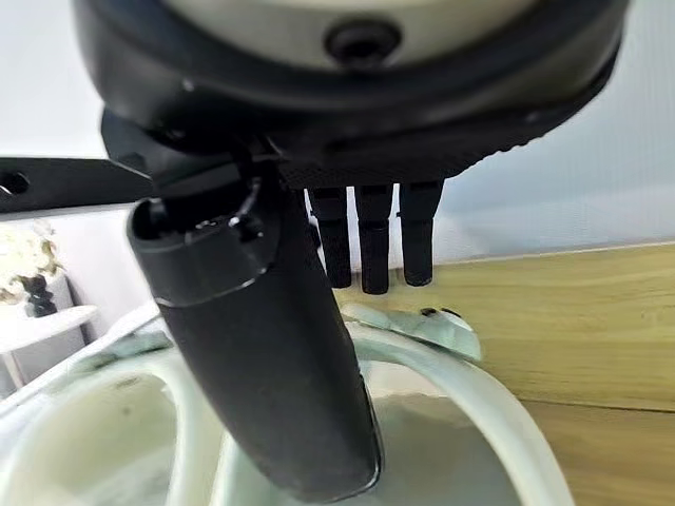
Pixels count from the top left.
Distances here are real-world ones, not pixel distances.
The direct distance between pixel (284, 451) and pixel (463, 314) works out to 12.4 centimetres.
The actual distance between pixel (360, 189) and pixel (91, 186) is close to 13.9 centimetres.
In this image, the depth of pixel (463, 314) is roughly 17.3 centimetres.
Between pixel (340, 473) and pixel (44, 445), the one that lies farther from the camera is pixel (44, 445).
The distance between the lens and pixel (32, 422) is 11.8 centimetres.
Of the two, pixel (360, 189) and pixel (91, 186), the farther is pixel (91, 186).
The depth of pixel (284, 451) is 8.3 centimetres.
Taking depth into account, pixel (340, 473) and pixel (32, 422) are 11.8 centimetres apart.
